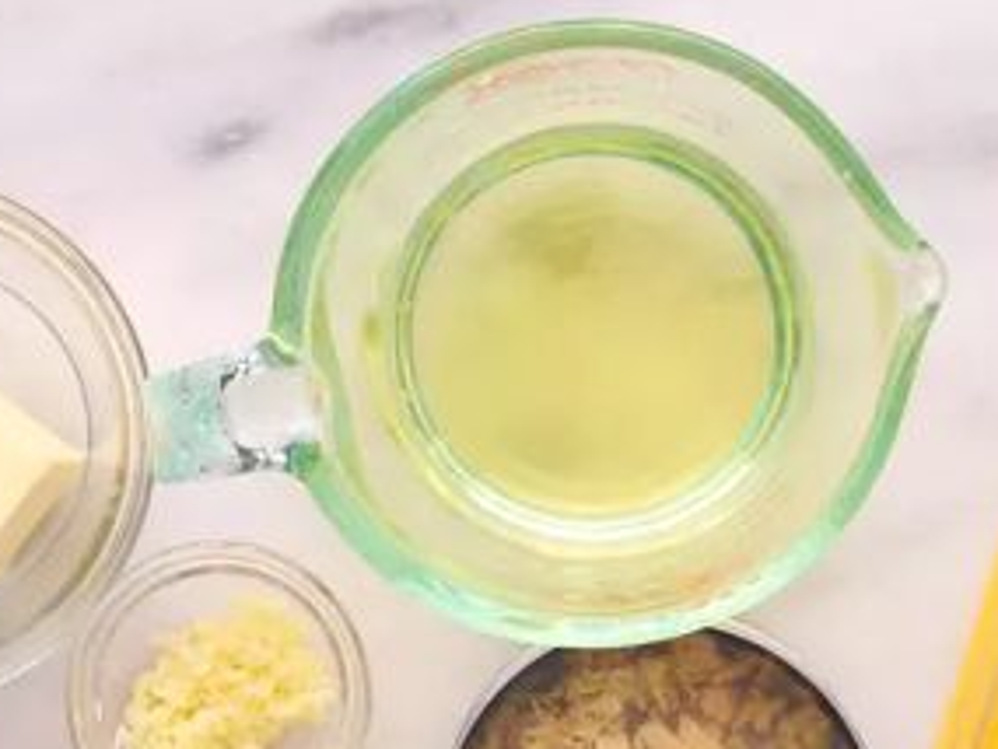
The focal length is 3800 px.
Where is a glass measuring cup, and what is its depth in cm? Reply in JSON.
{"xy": [576, 358], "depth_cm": 65.5}
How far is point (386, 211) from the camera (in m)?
0.66
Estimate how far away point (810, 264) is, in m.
0.66
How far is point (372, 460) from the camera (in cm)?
65.6
